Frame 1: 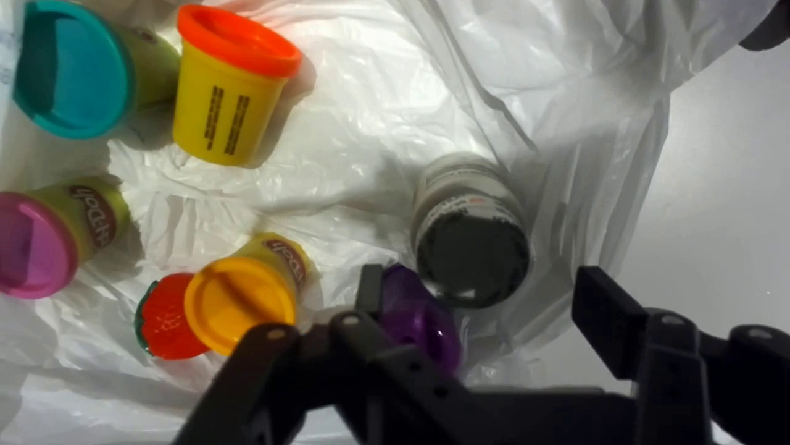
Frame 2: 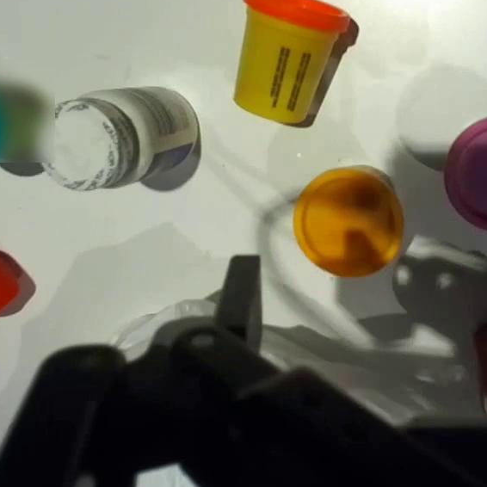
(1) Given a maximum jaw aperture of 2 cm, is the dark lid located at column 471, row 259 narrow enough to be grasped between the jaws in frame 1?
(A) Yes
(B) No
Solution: (B)
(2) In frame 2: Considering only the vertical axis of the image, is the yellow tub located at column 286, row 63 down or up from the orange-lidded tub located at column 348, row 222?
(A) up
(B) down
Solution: (A)
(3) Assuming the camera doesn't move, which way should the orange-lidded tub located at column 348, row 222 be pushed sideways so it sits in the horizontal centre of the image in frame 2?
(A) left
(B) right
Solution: (A)
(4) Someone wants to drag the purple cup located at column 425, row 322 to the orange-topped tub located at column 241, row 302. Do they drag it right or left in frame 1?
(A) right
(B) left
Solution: (B)
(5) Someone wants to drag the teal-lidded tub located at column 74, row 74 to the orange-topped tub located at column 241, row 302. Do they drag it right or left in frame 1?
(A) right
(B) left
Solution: (A)
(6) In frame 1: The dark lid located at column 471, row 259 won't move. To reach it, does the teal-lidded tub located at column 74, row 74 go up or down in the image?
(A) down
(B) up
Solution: (A)
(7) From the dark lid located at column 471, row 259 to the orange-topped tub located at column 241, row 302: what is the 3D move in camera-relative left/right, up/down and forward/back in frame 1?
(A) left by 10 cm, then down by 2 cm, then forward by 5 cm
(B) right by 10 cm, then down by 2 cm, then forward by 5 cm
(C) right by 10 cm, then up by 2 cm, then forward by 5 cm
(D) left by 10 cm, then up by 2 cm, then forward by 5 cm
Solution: (A)
